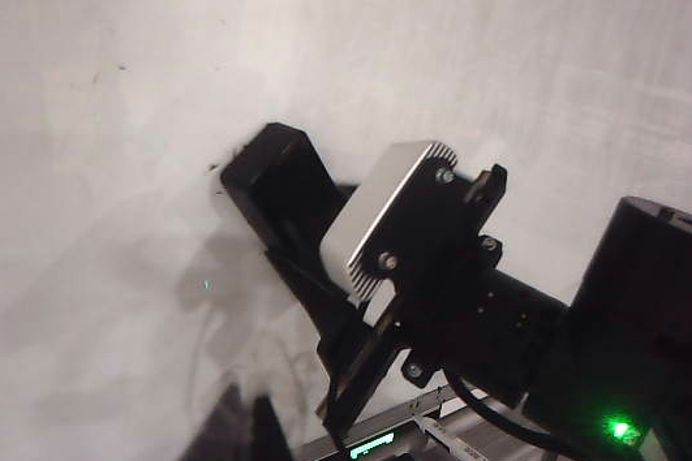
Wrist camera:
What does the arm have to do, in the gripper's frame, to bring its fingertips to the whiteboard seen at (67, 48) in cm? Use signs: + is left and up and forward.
9.1, 0.1, 17.9

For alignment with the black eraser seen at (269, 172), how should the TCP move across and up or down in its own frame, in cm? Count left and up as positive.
0.9, -7.0

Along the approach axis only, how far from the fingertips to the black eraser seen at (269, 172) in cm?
19.9

